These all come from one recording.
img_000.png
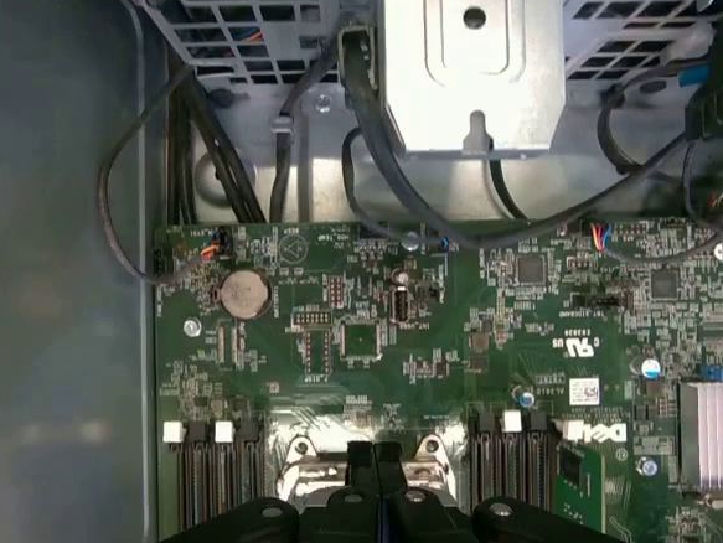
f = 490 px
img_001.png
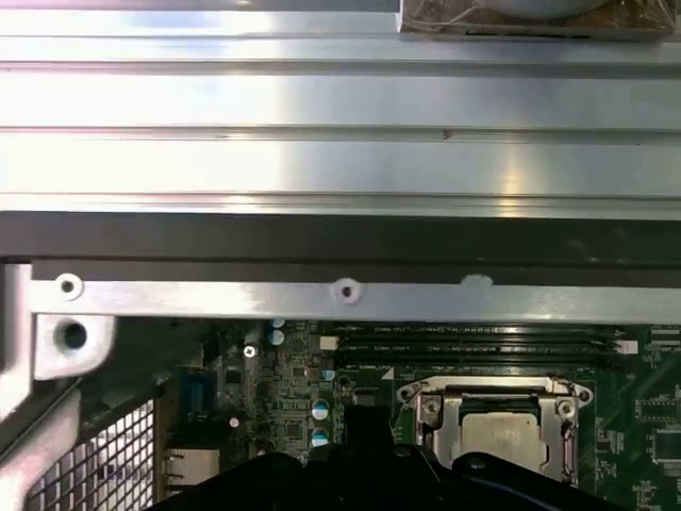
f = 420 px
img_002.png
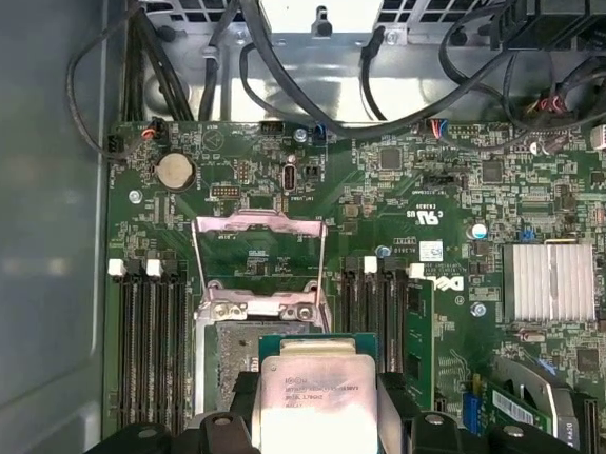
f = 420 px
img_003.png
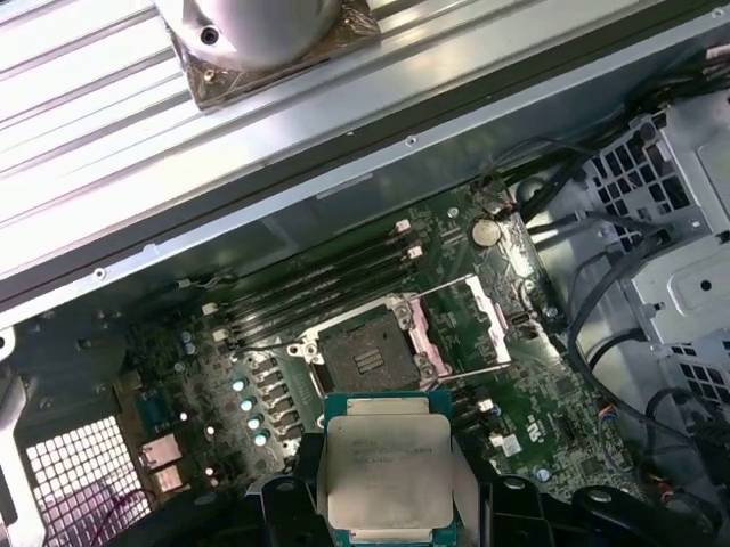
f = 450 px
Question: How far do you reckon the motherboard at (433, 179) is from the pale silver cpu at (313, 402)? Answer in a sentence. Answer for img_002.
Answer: The vector from the motherboard at (433, 179) to the pale silver cpu at (313, 402) has a length of 141 mm.

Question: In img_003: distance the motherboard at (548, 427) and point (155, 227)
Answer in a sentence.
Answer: The 3D distance between the motherboard at (548, 427) and point (155, 227) comes to 284 mm.

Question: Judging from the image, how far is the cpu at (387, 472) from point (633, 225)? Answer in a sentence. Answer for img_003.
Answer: The Euclidean distance from the cpu at (387, 472) to point (633, 225) measures 252 mm.

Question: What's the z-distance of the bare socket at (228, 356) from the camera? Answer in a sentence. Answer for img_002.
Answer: The z-distance from the camera to the bare socket at (228, 356) is 229 mm.

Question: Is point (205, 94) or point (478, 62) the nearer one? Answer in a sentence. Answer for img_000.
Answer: The nearer to the camera, of point (205, 94) and point (478, 62), is point (478, 62).

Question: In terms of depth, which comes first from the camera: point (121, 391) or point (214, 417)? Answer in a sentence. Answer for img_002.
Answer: Depth-wise, of point (121, 391) and point (214, 417), the nearer is point (214, 417).

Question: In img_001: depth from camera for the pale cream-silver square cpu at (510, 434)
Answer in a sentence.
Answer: The pale cream-silver square cpu at (510, 434) has a depth from the camera of 212 mm.

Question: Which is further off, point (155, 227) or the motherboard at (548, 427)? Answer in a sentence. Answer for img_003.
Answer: Seen from the camera, of point (155, 227) and the motherboard at (548, 427) the further one is the motherboard at (548, 427).

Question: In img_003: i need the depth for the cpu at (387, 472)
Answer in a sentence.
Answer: The z-distance from the camera to the cpu at (387, 472) is 154 mm.

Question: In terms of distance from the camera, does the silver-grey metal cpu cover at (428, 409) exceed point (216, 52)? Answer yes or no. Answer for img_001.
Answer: no

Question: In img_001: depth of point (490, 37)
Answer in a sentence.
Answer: By my estimate, point (490, 37) is 250 mm from the camera.

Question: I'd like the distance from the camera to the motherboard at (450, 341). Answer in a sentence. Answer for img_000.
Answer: Looking through the camera, the motherboard at (450, 341) is about 212 mm away.

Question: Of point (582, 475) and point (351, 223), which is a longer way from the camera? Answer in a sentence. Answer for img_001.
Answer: Measured from the camera, the farther of point (582, 475) and point (351, 223) is point (582, 475).

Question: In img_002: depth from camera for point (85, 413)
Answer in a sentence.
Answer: The estimated depth of point (85, 413) from the camera is 220 mm.

